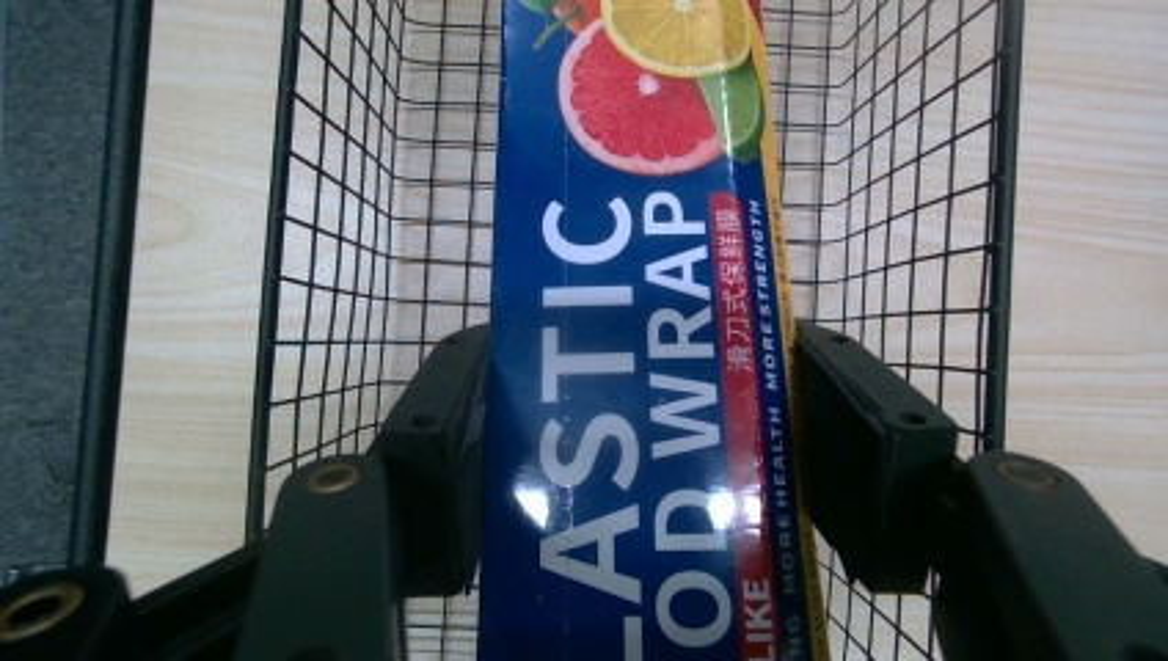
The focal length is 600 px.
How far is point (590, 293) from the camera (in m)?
0.089
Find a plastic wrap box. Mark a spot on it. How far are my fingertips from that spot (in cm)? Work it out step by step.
Where the fingertips would meet: at (635, 370), depth ≈ 11.4 cm
Plastic wrap box: at (640, 362), depth ≈ 8.7 cm
Forward = object depth - fingertip depth = 8.7 - 11.4 = -2.7 cm
Right of the fingertips ≈ -0.1 cm
Down from the fingertips ≈ -0.3 cm
Distance = sqrt(forward^2 + right^2 + down^2) = sqrt((-2.7)^2 + (-0.1)^2 + (-0.3)^2) = 2.7 cm
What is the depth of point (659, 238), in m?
0.091
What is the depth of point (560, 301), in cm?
8.9
